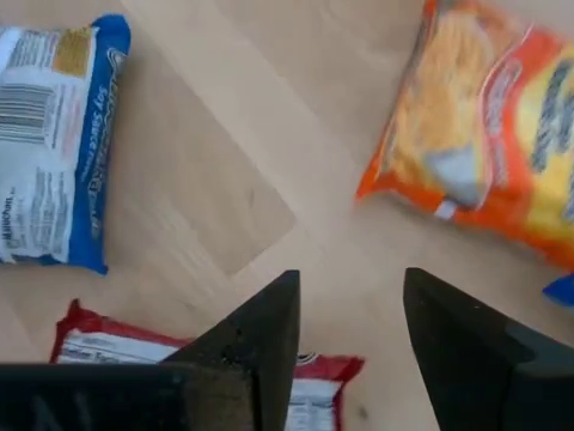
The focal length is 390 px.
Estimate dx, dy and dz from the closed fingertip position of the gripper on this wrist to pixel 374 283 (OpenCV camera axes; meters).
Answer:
(0.027, 0.015, 0.086)

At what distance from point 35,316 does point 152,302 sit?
0.188ft

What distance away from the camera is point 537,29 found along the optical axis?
200 mm

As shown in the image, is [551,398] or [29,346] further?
[29,346]

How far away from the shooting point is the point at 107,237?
208mm

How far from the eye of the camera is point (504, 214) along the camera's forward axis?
17.4 centimetres

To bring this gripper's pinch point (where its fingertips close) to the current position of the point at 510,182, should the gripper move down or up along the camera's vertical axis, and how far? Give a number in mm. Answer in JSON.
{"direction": "up", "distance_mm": 34}

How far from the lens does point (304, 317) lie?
191 mm

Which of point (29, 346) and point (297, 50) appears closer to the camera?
point (29, 346)

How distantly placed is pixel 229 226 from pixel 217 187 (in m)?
0.023

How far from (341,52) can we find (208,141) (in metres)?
0.097

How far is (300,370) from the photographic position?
0.157 m

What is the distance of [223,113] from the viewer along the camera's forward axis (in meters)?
0.226

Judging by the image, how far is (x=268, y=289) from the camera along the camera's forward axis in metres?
0.091

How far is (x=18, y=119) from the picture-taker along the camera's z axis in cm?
18.2

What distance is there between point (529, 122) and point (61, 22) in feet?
0.905

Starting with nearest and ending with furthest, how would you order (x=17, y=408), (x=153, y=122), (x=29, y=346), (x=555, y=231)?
1. (x=17, y=408)
2. (x=555, y=231)
3. (x=29, y=346)
4. (x=153, y=122)

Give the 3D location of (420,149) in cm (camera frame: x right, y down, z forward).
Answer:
(6.3, -3.1, 18.0)

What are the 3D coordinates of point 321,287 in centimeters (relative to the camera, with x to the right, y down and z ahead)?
(1.7, 3.7, 19.5)

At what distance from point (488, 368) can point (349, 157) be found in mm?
163

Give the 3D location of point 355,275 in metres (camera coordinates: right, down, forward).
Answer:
(0.035, 0.031, 0.196)

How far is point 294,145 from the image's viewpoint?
218 mm

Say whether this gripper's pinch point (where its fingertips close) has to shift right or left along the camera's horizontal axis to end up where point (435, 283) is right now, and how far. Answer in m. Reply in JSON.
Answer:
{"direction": "right", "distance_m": 0.018}

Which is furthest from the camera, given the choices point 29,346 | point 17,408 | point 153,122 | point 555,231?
point 153,122

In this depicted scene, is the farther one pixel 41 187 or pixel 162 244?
pixel 162 244

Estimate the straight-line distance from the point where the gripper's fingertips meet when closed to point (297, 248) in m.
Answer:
0.094

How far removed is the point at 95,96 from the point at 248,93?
0.080m
